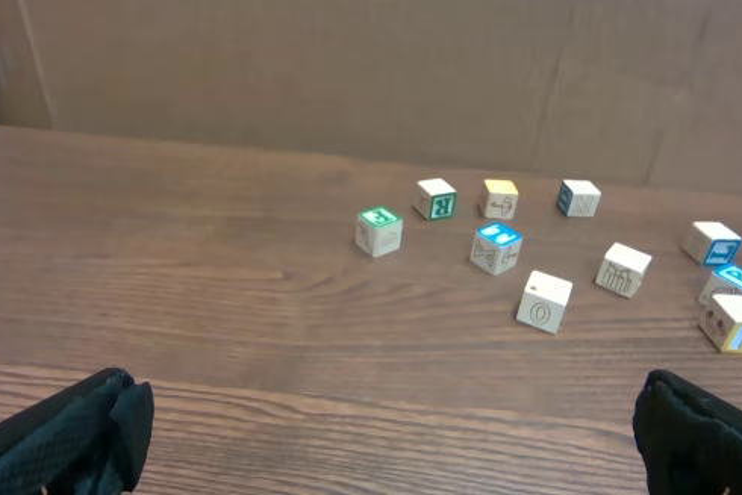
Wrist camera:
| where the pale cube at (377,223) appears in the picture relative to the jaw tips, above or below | above |
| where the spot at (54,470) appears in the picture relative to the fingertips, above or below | below |
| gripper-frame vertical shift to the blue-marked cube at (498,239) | down: 4.8 inches |
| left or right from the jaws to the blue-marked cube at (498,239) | right |
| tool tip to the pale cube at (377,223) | 12.9 inches |
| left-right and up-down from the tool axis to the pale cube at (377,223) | right: 0.1 inches / down: 4.4 inches |
